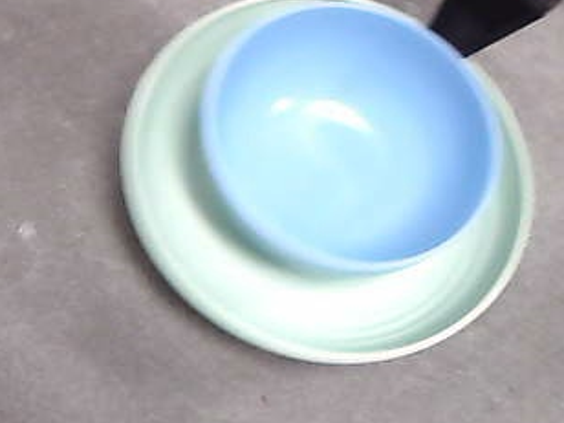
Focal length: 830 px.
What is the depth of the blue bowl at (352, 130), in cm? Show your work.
True size ≈ 14.5 cm
Opposite edges: (271, 20), (426, 253)
Apparent size = √((426 − 271)² + (253 − 20)²) = 280 px
Distance = focal length × true size ÷ apparent size = 830 × 14.5 ÷ 280 = 43.0 cm
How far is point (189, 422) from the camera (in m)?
0.380
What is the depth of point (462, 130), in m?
0.440
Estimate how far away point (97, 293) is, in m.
0.408
